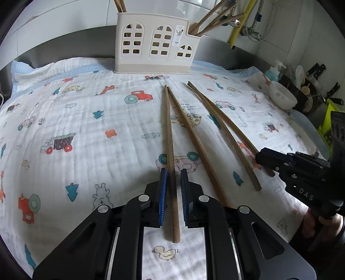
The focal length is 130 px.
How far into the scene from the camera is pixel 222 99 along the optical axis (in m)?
0.263

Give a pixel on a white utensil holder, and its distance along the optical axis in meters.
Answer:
[155,43], 0.224 meters

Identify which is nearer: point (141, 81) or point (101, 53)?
point (141, 81)

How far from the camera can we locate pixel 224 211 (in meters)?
0.068

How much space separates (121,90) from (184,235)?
228 mm

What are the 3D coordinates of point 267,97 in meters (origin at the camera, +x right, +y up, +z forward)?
(0.335, 0.148, 0.369)

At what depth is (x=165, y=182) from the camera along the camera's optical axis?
10.6 centimetres

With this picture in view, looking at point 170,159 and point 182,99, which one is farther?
point 182,99

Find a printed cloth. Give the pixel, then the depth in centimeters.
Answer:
[85,129], 14.2 centimeters

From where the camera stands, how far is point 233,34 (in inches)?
14.32

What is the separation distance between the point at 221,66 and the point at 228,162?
1.539 feet

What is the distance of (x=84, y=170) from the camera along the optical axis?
0.109 m

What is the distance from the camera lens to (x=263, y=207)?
117mm

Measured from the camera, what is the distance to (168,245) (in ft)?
0.277

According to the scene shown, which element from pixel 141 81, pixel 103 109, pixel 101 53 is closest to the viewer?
pixel 103 109

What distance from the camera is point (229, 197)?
0.399 feet

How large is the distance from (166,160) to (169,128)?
4.5 centimetres

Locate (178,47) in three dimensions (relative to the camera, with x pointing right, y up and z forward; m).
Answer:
(0.010, 0.207, 0.247)

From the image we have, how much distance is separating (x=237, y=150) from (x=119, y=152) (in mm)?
149
